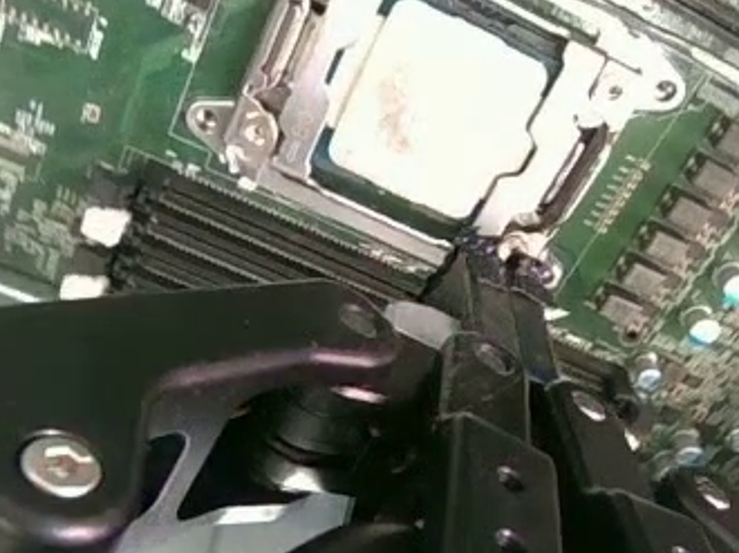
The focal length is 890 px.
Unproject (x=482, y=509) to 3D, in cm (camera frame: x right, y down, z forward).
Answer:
(1.1, 2.2, 8.2)

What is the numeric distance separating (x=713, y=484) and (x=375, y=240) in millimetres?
130

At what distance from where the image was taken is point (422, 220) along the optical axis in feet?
0.738

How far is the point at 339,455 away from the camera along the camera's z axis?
0.360 ft

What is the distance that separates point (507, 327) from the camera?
13.5 cm

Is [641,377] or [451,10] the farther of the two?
[641,377]

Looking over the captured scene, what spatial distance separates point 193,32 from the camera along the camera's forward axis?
0.210m

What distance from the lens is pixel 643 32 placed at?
202mm

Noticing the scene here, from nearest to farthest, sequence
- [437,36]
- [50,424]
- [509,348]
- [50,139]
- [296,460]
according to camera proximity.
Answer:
[50,424]
[296,460]
[509,348]
[437,36]
[50,139]

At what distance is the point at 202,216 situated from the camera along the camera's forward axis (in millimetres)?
229

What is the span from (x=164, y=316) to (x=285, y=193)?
135mm

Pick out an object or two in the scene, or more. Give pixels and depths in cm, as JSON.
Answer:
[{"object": "cpu cover", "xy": [614, 88], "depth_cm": 20.3}]

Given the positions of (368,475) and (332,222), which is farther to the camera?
(332,222)

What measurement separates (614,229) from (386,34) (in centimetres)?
7.7

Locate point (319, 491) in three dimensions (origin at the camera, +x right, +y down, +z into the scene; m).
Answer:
(-0.006, 0.027, 0.109)

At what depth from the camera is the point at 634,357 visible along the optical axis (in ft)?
0.803

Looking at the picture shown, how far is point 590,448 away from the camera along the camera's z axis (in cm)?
11.1

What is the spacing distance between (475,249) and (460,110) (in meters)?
0.058
